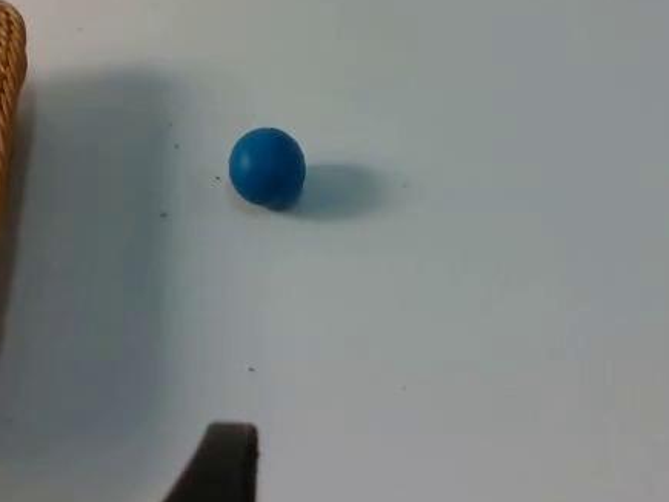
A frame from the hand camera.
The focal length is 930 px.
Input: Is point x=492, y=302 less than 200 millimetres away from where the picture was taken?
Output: Nope
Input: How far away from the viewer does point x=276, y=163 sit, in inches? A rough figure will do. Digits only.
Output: 19
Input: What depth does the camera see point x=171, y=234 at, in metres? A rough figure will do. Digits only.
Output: 0.52
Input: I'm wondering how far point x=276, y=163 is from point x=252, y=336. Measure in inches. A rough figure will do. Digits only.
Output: 4
